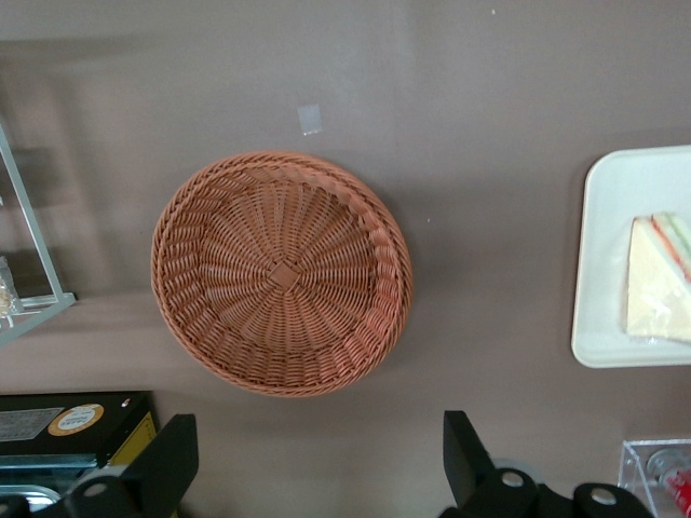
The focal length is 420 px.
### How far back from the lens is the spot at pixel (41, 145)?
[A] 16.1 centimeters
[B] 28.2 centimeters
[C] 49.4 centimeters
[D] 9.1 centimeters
C

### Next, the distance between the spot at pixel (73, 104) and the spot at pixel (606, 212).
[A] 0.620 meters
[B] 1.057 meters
A

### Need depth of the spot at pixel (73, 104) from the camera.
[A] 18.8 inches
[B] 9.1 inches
A

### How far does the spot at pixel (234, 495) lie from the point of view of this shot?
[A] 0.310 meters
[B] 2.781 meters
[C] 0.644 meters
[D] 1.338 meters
C

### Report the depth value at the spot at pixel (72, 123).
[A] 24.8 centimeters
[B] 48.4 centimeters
B

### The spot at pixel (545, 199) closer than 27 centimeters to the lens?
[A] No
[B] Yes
A

